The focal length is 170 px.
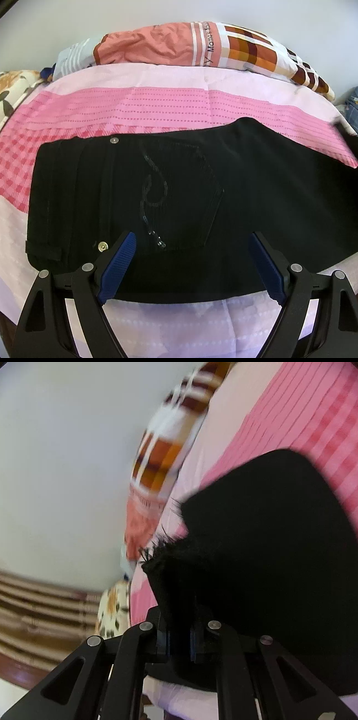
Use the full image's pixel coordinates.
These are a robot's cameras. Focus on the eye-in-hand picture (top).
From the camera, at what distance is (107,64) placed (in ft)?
1.187

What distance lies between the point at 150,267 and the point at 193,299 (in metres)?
0.049

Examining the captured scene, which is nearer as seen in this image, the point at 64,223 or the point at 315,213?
the point at 64,223

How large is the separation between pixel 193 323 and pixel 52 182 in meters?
0.192

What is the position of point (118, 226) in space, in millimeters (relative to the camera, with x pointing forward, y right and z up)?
(144, -55, -43)

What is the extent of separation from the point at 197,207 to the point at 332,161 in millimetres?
301

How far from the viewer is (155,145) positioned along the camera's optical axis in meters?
0.183

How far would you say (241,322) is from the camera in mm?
107

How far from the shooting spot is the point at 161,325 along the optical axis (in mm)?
108

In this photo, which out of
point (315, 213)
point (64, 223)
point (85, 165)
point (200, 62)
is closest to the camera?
point (64, 223)

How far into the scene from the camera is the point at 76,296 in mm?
49

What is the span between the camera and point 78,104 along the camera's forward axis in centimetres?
28.6

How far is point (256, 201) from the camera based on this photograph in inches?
7.07

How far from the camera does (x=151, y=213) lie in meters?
0.154

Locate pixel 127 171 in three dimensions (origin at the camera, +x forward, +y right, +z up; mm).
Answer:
(162, -51, 8)

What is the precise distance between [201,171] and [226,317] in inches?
6.01

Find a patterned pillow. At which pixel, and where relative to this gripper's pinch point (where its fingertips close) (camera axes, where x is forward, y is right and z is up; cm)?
(190, 46), offset (22.4, 1.4, 39.5)

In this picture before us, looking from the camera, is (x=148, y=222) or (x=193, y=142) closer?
(x=148, y=222)

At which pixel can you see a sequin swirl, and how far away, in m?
(151,187), 0.162 m
